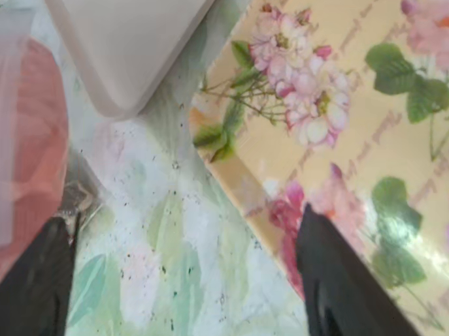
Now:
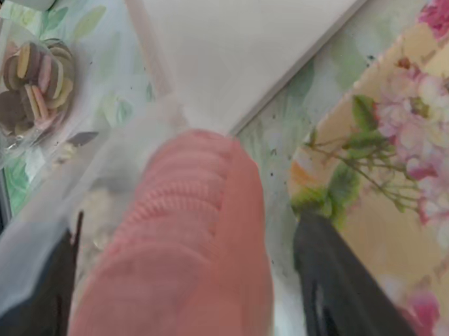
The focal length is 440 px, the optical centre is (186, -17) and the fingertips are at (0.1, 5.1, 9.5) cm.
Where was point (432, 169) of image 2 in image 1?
[292, 87]
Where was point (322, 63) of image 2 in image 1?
[211, 23]
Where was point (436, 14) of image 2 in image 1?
out of view
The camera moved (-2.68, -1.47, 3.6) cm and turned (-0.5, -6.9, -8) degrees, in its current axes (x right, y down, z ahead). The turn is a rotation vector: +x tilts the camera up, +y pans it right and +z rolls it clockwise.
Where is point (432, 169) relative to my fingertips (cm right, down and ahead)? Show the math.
Match in image 1: (292, 87)
Lens distortion: small
Corrected for the turn = (292, 87) rotated by (0.5, 6.9, 8) degrees = (333, 105)
Disparity in x = 333 - 432 = -99 px
Pixels from centre = 333 - 186 = 147 px
Depth = (focal length * move right - pixels from centre * move ahead) / disparity = (440 * (-2.68) - 147 * 3.6) / (-99) = (-1179.2 - 529.2) / (-99) = -1708.4 / (-99) = 17.3 cm
Right of the camera: about 9.7 cm
Down from the camera: about 6.8 cm
Offset = (right, down, depth) - fingertips = (9.7, 6.8, 17.3) - (0.1, 5.1, 9.5) = (9.6, 1.7, 7.8) cm
Would the fingertips close on that exact spot? no
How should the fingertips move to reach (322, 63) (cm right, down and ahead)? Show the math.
Match in image 1: (211, 23)
Lens distortion: small
Corrected for the turn = (211, 23) rotated by (0.5, 6.9, 8) degrees = (259, 27)
Disparity in x = 259 - 322 = -63 px
Pixels from centre = 259 - 186 = 73 px
Depth = (focal length * move right - pixels from centre * move ahead) / disparity = (440 * (-2.68) - 73 * 3.6) / (-63) = (-1179.2 - 262.8) / (-63) = -1442 / (-63) = 22.9 cm
Right of the camera: about 7.1 cm
Down from the camera: about 3.9 cm
Offset = (right, down, depth) - fingertips = (7.1, 3.9, 22.9) - (0.1, 5.1, 9.5) = (7.0, -1.2, 13.4) cm
Would the fingertips close on that exact spot? no
